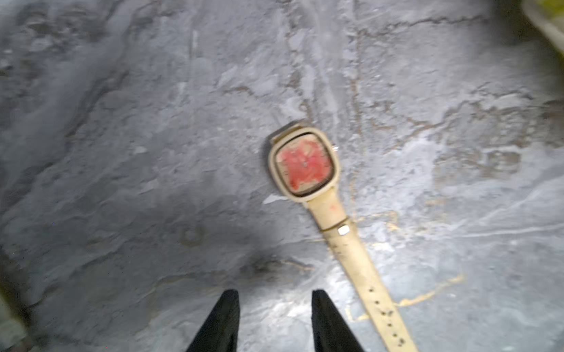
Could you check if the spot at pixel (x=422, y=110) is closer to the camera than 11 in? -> yes
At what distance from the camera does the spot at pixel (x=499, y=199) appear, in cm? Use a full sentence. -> Seen from the camera, the spot at pixel (x=499, y=199) lies at a depth of 13.3 cm.
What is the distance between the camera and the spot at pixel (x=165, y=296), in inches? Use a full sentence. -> Measured from the camera, the spot at pixel (x=165, y=296) is 5.2 in away.
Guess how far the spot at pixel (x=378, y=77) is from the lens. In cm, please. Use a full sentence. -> The range from the camera to the spot at pixel (x=378, y=77) is 13.1 cm.
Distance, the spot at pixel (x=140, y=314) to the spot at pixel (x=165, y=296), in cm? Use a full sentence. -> Measured in 3D, the distance from the spot at pixel (x=140, y=314) to the spot at pixel (x=165, y=296) is 1.8 cm.
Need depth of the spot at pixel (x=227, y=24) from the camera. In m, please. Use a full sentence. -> In camera coordinates, the spot at pixel (x=227, y=24) has a depth of 0.130 m.
